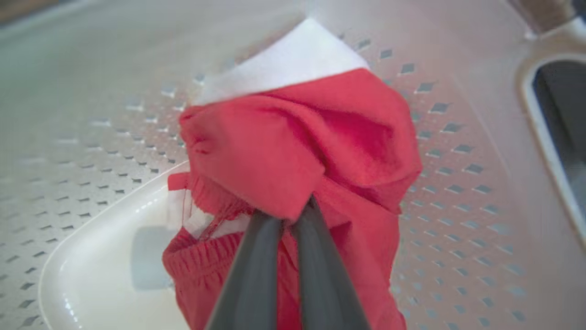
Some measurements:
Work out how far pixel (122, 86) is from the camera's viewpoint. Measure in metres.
It's 0.080 m away.
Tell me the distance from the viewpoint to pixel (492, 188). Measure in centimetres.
Approximately 10.9 cm.
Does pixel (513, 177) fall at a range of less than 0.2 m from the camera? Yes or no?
yes
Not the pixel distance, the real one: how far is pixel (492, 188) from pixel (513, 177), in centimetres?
About 1.2 cm, straight-line.
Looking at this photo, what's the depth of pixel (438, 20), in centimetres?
8.4 cm, roughly.
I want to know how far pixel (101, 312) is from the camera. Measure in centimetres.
Estimated at 16.2 cm.
